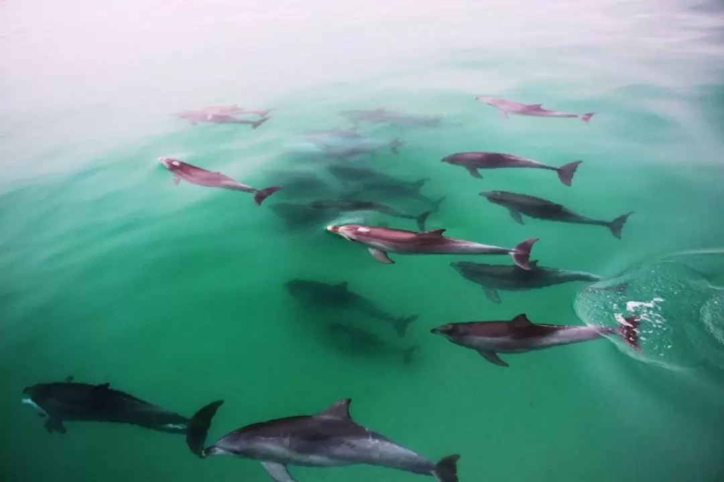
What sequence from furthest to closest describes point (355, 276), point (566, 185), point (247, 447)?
point (566, 185)
point (355, 276)
point (247, 447)

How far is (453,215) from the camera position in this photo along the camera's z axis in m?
6.77

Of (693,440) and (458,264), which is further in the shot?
(458,264)

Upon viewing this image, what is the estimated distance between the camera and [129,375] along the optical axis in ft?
16.4

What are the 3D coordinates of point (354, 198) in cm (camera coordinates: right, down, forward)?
(-11, -66, 702)

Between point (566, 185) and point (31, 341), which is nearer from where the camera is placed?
point (31, 341)

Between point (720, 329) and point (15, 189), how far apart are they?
36.5 ft

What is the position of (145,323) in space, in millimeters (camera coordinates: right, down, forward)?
(-2637, 1002, 5535)

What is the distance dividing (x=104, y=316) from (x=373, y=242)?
11.5 feet

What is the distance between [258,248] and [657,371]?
499 centimetres

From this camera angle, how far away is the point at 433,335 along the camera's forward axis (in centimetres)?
511

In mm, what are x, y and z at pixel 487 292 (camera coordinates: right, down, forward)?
(1440, 598, 5227)

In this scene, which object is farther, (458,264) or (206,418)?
(458,264)

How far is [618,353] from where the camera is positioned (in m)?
4.66

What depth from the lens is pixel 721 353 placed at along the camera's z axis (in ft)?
14.8

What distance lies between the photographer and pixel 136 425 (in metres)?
4.45

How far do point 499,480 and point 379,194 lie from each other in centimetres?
430

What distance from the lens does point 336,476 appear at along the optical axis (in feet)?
13.2

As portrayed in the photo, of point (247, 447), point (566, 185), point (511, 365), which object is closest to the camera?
point (247, 447)

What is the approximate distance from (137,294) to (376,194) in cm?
365

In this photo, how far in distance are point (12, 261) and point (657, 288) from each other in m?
8.70

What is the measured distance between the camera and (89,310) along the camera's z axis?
18.9 feet

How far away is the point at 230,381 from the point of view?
15.8 feet
